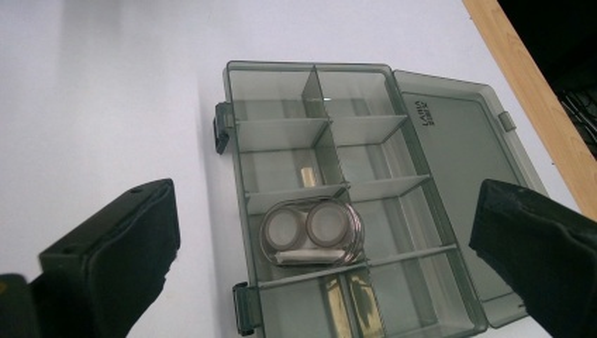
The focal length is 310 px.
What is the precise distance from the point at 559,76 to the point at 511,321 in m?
1.321

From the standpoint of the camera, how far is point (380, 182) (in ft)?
0.646

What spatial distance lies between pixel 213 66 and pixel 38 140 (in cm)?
13.1

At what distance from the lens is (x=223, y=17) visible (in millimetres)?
277

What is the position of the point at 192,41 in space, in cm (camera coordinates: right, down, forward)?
(-8.9, -10.9, 25.8)

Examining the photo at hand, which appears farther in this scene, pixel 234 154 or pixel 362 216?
pixel 362 216

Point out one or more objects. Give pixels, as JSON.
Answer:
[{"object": "thin metal ring-pair", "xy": [313, 233]}]

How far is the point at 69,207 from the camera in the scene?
18.5 centimetres

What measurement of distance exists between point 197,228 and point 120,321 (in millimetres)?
137

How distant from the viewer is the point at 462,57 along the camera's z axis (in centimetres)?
33.6

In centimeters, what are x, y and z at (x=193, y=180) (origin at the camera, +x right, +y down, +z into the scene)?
(-7.1, 0.8, 21.0)

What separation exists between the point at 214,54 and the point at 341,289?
0.211 m

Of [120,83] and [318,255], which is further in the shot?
[120,83]

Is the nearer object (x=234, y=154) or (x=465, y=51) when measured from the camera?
(x=234, y=154)

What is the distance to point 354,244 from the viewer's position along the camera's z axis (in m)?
0.170

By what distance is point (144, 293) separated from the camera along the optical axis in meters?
0.072

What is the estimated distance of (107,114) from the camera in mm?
214

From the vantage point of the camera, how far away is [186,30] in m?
0.261
